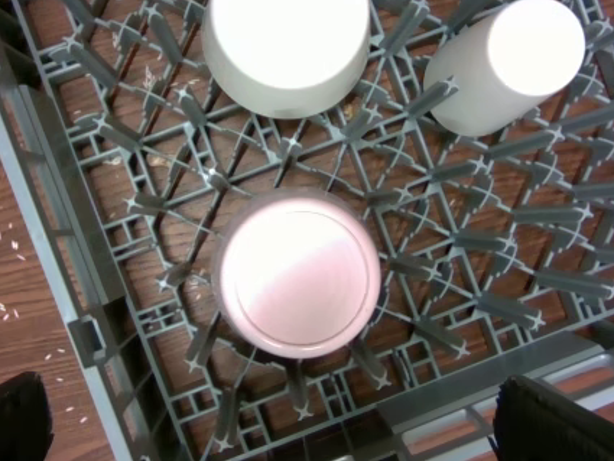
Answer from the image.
> Planning a pinch grasp: is the white cup narrower than the 3 inches finger gap?
Yep
> width of the pinkish upturned dish?
4.0 inches
> Tell me the distance between the camera and the pinkish upturned dish.
11.1 inches
> distance from camera to the upturned white bowl?
11.1 inches
> For my depth test, please say which of the grey rack and the white cup is the farther object.
The grey rack
